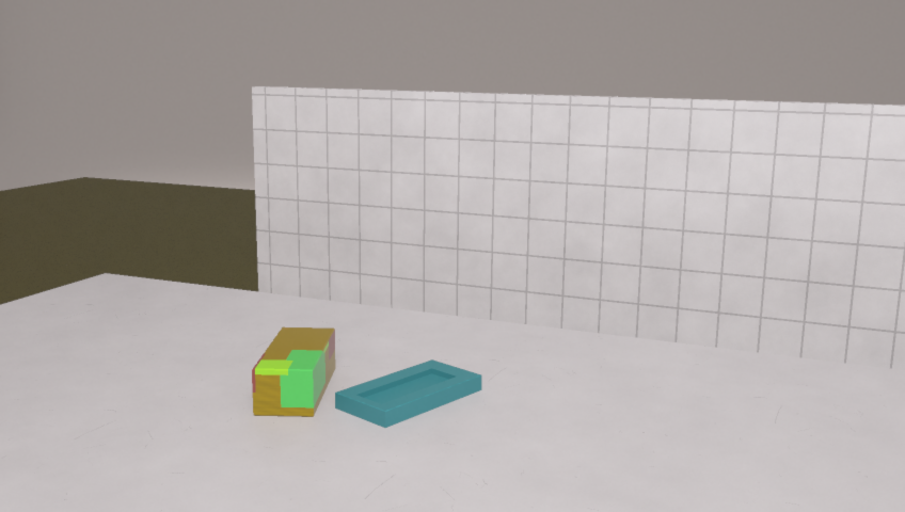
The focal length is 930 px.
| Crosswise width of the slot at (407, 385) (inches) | 1.0 |
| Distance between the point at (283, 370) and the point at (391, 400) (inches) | 2.9 |
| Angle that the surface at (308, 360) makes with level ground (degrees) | 0 |
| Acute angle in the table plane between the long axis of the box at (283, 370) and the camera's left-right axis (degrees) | 88 |
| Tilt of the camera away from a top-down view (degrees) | 78 |
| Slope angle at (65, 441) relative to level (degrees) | 0 |
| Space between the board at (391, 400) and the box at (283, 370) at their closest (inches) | 0.5 |
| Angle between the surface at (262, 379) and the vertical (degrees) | 0 |
